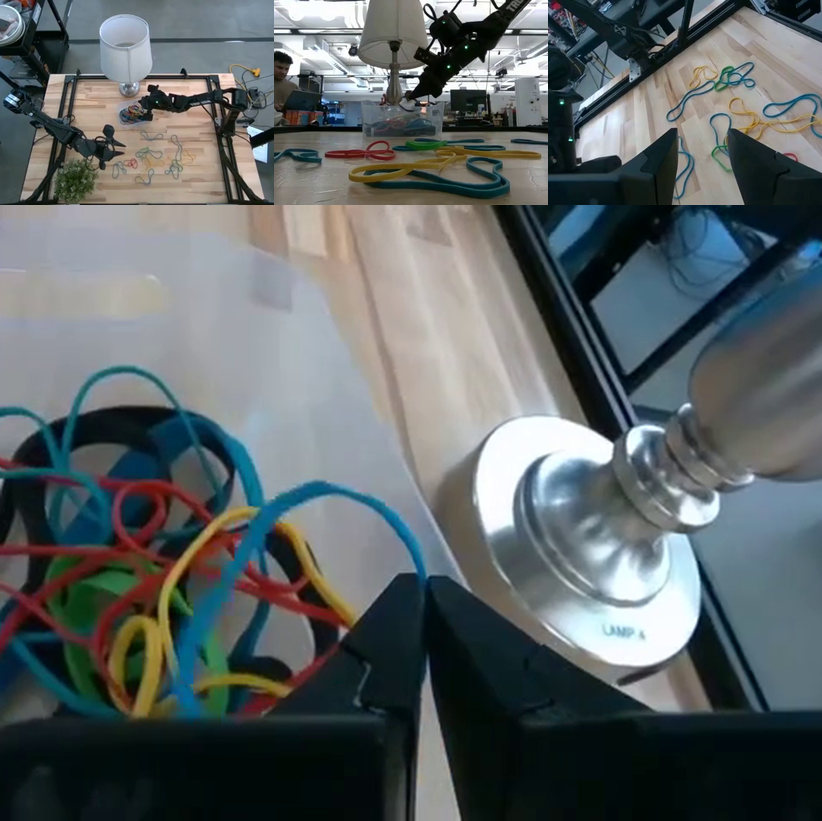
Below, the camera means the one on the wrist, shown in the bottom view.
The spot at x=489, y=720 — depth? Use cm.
I'd estimate 7.1 centimeters.
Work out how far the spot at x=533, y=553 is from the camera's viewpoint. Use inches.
That's 9.2 inches.
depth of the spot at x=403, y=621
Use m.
That's 0.083 meters.
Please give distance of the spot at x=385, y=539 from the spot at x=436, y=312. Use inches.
It's about 6.8 inches.
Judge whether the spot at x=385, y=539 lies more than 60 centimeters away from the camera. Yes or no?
no
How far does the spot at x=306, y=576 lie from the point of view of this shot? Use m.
0.184 meters.
